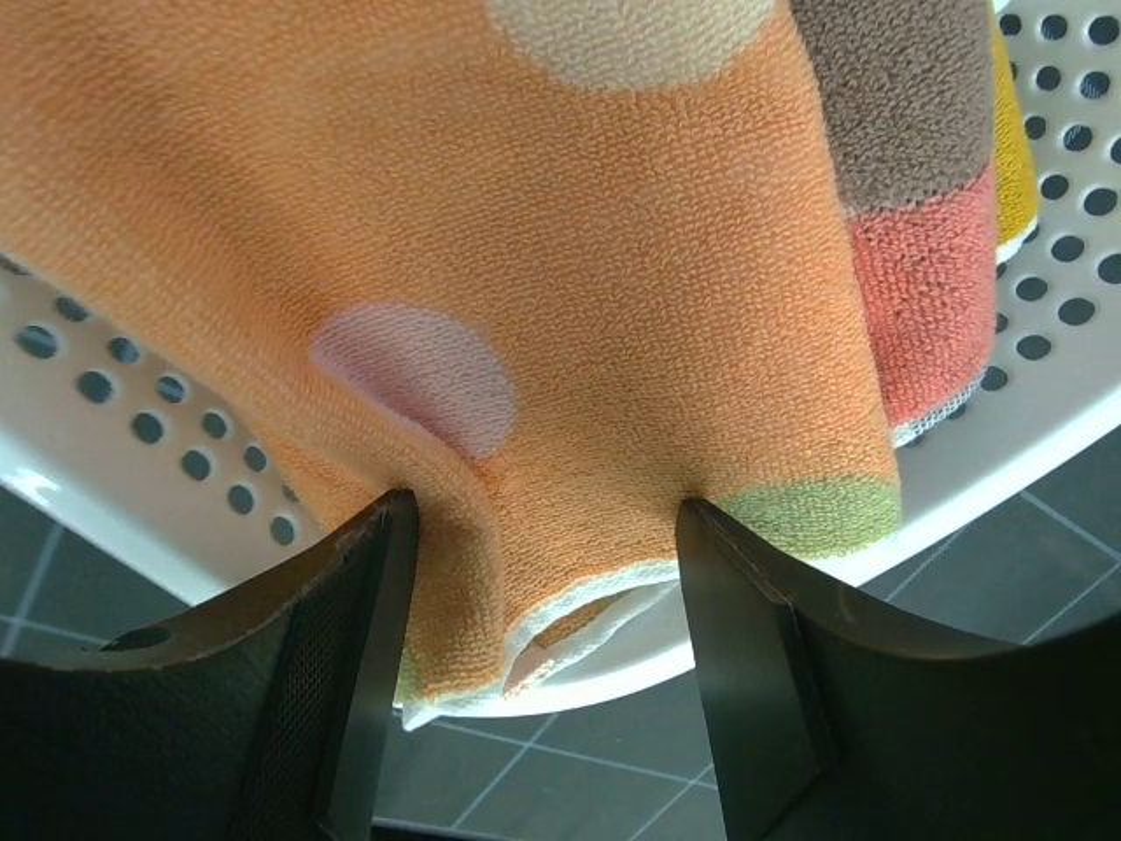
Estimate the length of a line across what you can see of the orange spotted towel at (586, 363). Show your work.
Real span: about 16.0 cm
Edges: (176, 363), (983, 363)
Span in the image = 983 - 176 = 807 px
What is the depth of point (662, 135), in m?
0.107
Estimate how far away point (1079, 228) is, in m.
0.164
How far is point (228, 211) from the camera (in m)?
0.115
